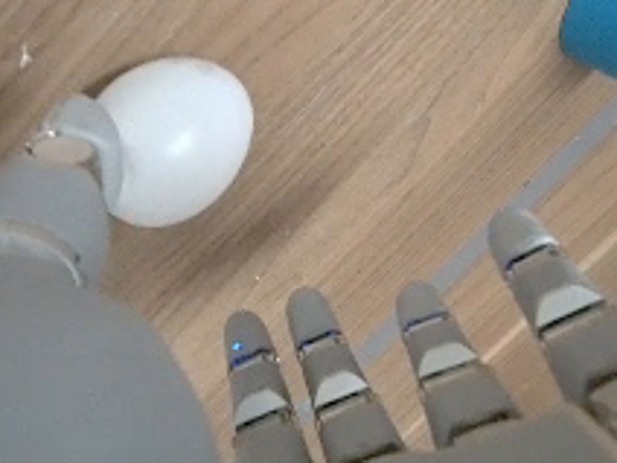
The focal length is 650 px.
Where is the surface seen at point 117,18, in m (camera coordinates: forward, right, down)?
(0.192, -0.057, -0.057)

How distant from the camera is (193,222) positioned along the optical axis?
24.3 cm

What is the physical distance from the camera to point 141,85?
0.595ft

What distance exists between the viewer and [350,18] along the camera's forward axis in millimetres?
239

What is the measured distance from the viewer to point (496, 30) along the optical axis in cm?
28.4

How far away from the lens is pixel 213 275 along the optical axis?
26.2cm

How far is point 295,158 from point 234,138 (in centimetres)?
6.7

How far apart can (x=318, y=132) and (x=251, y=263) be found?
56mm

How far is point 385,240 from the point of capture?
0.312m

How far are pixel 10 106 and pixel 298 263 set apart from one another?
139mm

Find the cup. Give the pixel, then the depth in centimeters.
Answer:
(173, 141), 18.0 centimeters

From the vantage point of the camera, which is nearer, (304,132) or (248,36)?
(248,36)

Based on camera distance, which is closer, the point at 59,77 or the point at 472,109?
the point at 59,77

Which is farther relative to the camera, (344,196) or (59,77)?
(344,196)

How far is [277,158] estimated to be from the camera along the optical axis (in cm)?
25.2

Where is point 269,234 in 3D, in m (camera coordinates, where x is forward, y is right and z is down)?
(0.269, -0.018, 0.002)

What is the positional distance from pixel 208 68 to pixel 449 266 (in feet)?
0.654

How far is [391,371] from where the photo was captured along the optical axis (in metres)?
0.372
